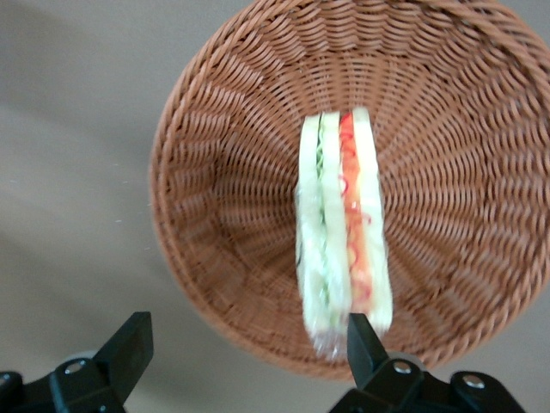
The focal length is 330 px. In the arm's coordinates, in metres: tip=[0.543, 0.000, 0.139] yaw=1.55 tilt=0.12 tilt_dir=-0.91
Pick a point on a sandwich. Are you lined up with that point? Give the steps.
Sandwich: pixel (344, 232)
Going straight down, the gripper lands at: (275, 237)
Offset right in the image ≈ 0.047 m
Offset up in the image ≈ 0.032 m
Image right, in the arm's axes = (cos(yaw), sin(yaw)) = (cos(1.55), sin(1.55)) = (0.021, 1.000)
Image up, in the arm's axes = (-sin(yaw), cos(yaw)) = (-1.000, 0.021)
Move = offset right · image right + offset up · image up = 0.047 · (0.021, 1.000) + 0.032 · (-1.000, 0.021) = (-0.031, 0.048) m
Goal = tip + move = (0.543, 0.000) + (-0.031, 0.048) = (0.512, 0.048) m
Distance to move = √((-0.031)² + 0.048²) = 0.057 m
Lined up (within 0.02 m)? 0.057 ≥ 0.02, so no
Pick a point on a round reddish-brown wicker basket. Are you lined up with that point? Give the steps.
Round reddish-brown wicker basket: pixel (232, 198)
Going straight down, the gripper lands at: (275, 237)
Offset right in the image ≈ -0.036 m
Offset up in the image ≈ 0.034 m
Image right, in the arm's axes = (cos(yaw), sin(yaw)) = (cos(1.55), sin(1.55)) = (0.021, 1.000)
Image up, in the arm's axes = (-sin(yaw), cos(yaw)) = (-1.000, 0.021)
Move = offset right · image right + offset up · image up = -0.036 · (0.021, 1.000) + 0.034 · (-1.000, 0.021) = (-0.035, -0.035) m
Goal = tip + move = (0.543, 0.000) + (-0.035, -0.035) = (0.508, -0.035) m
Distance to move = √((-0.035)² + (-0.035)²) = 0.049 m
Lined up (within 0.02 m)? 0.049 ≥ 0.02, so no
